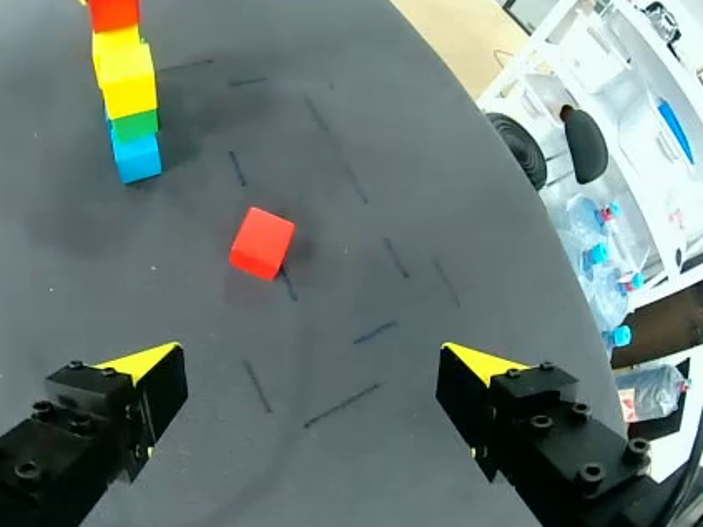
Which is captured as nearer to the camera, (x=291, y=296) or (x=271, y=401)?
(x=271, y=401)

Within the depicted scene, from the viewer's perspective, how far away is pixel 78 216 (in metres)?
0.18

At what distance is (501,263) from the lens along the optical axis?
0.985 ft

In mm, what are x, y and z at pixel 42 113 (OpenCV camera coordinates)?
(-259, -119, 189)

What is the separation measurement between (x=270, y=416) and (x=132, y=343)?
0.10 metres

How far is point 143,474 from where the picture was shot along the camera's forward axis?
15.6 cm

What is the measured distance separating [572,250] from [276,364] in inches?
40.74

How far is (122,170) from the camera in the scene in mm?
191

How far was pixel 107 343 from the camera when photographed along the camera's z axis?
0.17m

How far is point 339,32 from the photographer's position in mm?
336

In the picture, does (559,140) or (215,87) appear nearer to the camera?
(215,87)

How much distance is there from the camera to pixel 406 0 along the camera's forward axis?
1753 millimetres

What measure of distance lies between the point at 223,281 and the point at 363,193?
12.6 centimetres

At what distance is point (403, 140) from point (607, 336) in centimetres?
96.0

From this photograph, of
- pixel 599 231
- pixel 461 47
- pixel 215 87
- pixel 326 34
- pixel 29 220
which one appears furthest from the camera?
pixel 461 47

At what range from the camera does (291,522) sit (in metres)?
0.18

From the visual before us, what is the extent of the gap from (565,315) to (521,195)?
0.14 meters

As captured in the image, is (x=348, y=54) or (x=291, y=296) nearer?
(x=291, y=296)

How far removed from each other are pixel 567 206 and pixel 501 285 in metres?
0.96

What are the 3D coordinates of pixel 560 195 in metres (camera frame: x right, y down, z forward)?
(0.737, -0.217, 1.056)

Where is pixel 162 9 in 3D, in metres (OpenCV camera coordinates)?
(-0.203, -0.272, 0.265)

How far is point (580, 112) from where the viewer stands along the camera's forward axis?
90.4 centimetres

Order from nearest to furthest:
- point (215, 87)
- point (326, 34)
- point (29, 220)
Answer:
point (29, 220), point (215, 87), point (326, 34)
